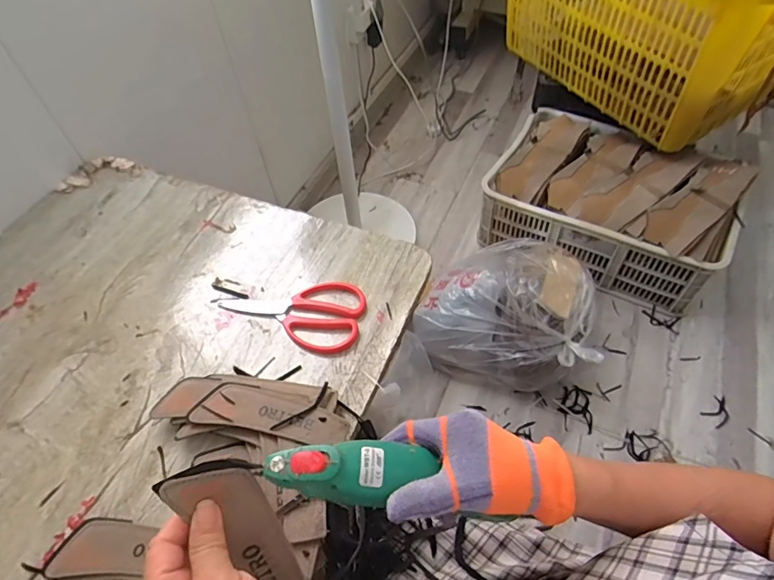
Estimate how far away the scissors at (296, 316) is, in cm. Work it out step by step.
Opposite edges: (222, 308), (359, 287)
True size across the line of sight ≈ 17.4 cm
Size in the image = √((359 − 222)² + (308 − 287)²) = 139 px
Focal length ≈ 480 px
Distance = focal length × true size ÷ size in the image = 480 × 17.4 ÷ 139 = 60.1 cm
